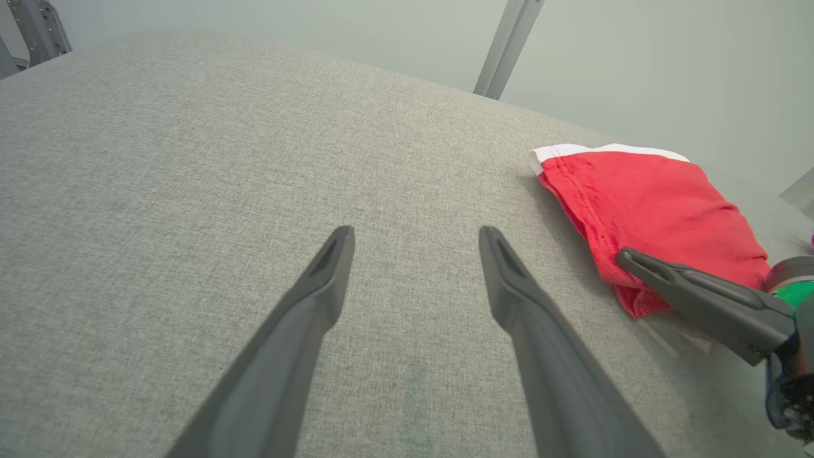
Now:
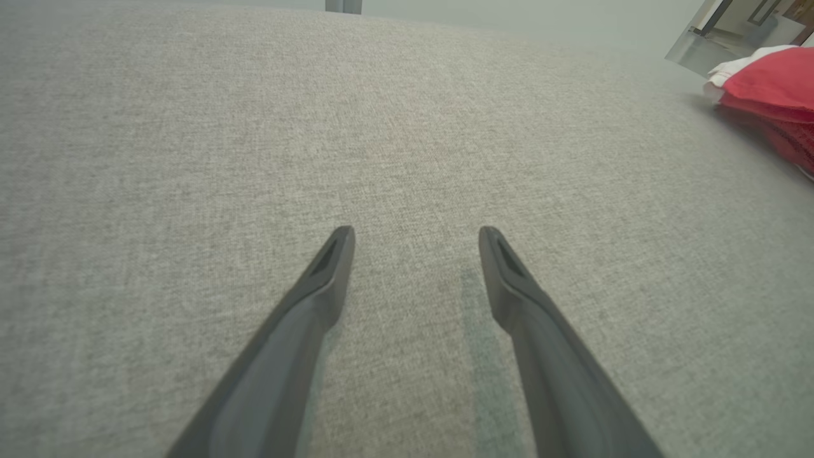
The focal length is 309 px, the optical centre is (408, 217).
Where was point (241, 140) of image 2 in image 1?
[458, 175]
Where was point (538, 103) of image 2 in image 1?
hidden
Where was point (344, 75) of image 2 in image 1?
[510, 150]
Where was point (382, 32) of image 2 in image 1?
[533, 124]
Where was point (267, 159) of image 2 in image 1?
[471, 188]
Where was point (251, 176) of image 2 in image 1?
[464, 194]
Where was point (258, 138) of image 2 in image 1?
[466, 176]
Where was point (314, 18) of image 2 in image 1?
[489, 105]
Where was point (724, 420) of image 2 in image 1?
[712, 417]
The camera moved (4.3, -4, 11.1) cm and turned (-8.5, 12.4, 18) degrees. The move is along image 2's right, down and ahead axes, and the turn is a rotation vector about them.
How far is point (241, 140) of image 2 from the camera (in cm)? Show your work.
In image 1: (458, 175)
Lens distortion: small
With the camera's turn undone = (458, 175) rotated by (8.5, -12.4, -18) degrees = (369, 125)
Shift in x = 369 - 241 = 128 px
Pixels from centre = 369 - 408 = -39 px
Depth = (focal length · move right - pixels from centre · move ahead) / shift = (309 · 4.3 - (-39) · 11.1) / 128 = (1328.7 - (-432.9)) / 128 = 1761.6 / 128 = 13.8 cm
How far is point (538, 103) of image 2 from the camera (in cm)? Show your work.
In image 1: hidden, so can't triangulate
Depth ≈ 21.3 cm
